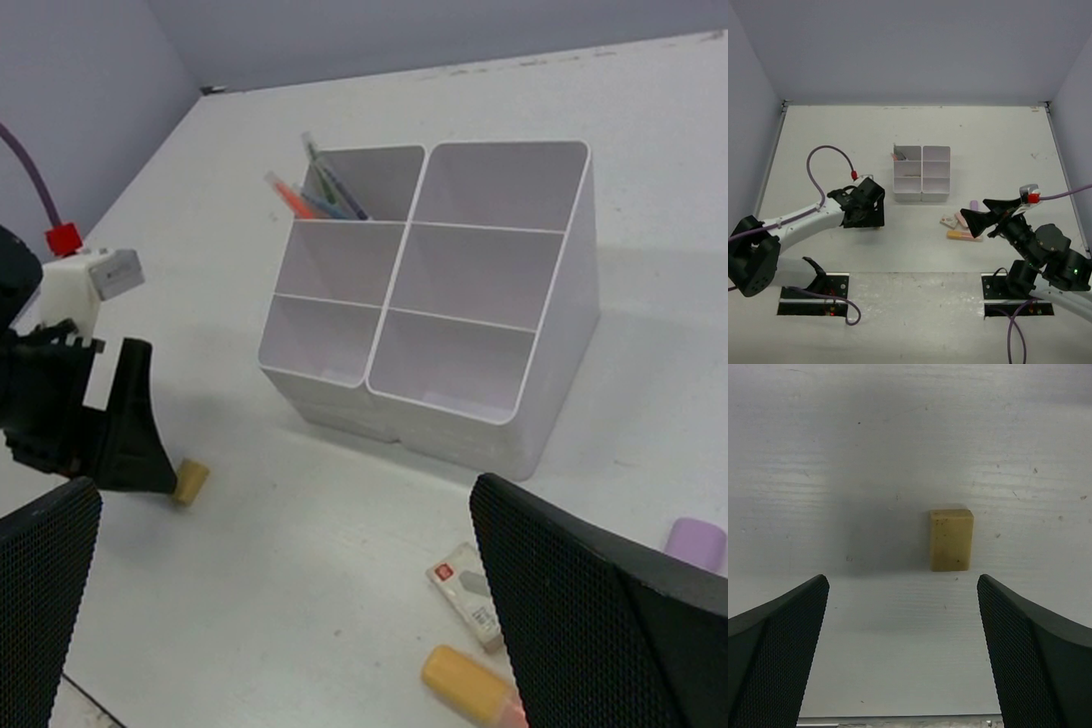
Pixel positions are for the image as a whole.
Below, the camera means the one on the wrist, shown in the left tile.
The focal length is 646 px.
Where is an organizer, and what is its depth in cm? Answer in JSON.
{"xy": [565, 309], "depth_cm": 35.9}
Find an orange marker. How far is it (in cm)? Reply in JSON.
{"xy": [290, 197], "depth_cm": 44.5}
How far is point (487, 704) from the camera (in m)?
0.31
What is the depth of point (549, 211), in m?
0.38
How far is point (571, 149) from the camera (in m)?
0.35
